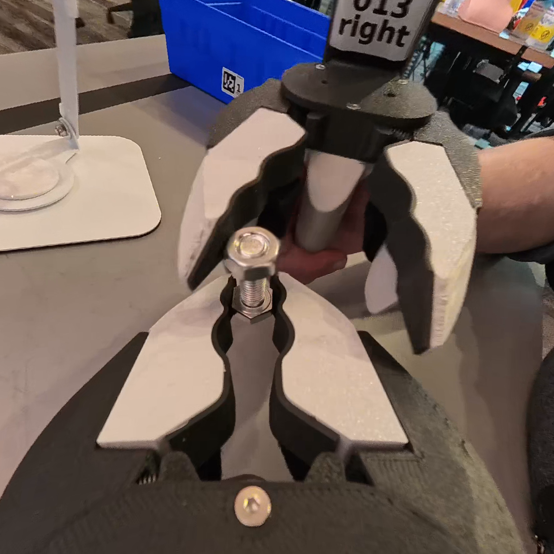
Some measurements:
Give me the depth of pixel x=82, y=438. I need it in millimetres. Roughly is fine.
56
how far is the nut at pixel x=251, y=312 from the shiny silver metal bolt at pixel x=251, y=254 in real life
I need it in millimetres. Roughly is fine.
32
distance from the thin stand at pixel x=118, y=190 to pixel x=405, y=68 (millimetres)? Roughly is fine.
257
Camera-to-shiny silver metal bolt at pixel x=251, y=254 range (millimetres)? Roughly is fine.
90
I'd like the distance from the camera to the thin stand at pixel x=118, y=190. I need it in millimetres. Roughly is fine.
289
